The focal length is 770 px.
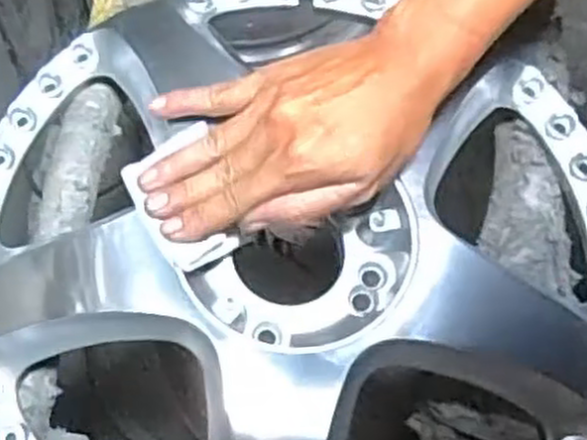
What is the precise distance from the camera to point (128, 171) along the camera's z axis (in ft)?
1.505

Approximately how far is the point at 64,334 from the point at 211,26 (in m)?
0.251

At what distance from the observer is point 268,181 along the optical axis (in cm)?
41.9

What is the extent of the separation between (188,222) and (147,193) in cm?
3.2

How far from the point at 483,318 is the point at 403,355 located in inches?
1.90

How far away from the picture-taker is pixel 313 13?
565 millimetres

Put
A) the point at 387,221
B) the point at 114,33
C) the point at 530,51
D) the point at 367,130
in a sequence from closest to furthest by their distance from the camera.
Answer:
1. the point at 367,130
2. the point at 387,221
3. the point at 114,33
4. the point at 530,51

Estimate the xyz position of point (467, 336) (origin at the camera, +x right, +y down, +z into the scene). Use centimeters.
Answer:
(9.4, 6.4, 44.0)

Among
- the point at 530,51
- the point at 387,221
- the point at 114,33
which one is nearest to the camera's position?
the point at 387,221

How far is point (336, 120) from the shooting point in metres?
0.412

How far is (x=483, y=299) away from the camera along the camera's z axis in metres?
0.446

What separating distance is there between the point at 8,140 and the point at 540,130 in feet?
1.162

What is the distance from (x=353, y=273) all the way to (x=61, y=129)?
224mm

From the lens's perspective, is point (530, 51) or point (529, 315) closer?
point (529, 315)

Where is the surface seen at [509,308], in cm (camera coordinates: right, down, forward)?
(11.8, 5.0, 44.8)

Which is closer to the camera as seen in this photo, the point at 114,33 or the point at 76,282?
the point at 114,33

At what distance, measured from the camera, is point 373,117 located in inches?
16.29

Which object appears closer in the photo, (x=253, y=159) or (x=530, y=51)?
(x=253, y=159)

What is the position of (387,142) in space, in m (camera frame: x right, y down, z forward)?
(0.048, -0.041, 0.416)

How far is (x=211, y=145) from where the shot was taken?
1.465 ft

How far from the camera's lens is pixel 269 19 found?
0.563 meters

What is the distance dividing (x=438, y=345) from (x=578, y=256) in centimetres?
15.1

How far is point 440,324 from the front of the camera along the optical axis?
0.439 metres
